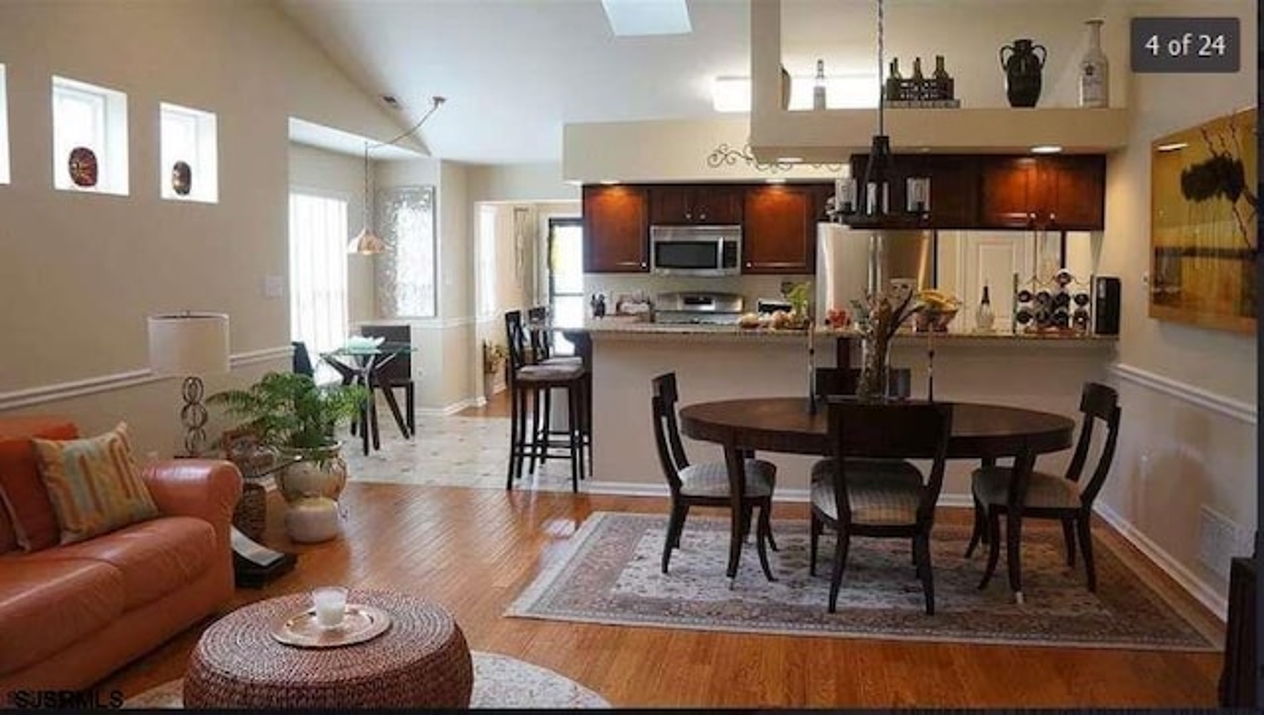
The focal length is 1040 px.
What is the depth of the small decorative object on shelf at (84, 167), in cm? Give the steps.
Edge pixels: (82, 146), (82, 188)
Actual size: about 18.8 cm
Size in pixels = 188 - 146 = 42 px
Distance from the camera = focal length * actual size / size in pixels = 1040 * 18.8 / 42 = 465.5 cm
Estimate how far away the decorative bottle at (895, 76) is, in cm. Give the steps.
Edge pixels: (896, 56), (891, 101)
Actual size: about 23.9 cm
Size in pixels = sqrt((896 - 891)^2 + (101 - 56)^2) = 45 px
Distance from the camera = focal length * actual size / size in pixels = 1040 * 23.9 / 45 = 552.4 cm
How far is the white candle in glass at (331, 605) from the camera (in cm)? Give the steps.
Edge pixels: (329, 587), (329, 628)
Actual size: about 10.4 cm
Size in pixels = 628 - 587 = 41 px
Distance from the camera = focal length * actual size / size in pixels = 1040 * 10.4 / 41 = 263.8 cm
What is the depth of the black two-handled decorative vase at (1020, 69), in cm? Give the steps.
Edge pixels: (1023, 38), (1023, 108)
Actual size: about 36.8 cm
Size in pixels = 108 - 38 = 70 px
Distance from the camera = focal length * actual size / size in pixels = 1040 * 36.8 / 70 = 546.7 cm
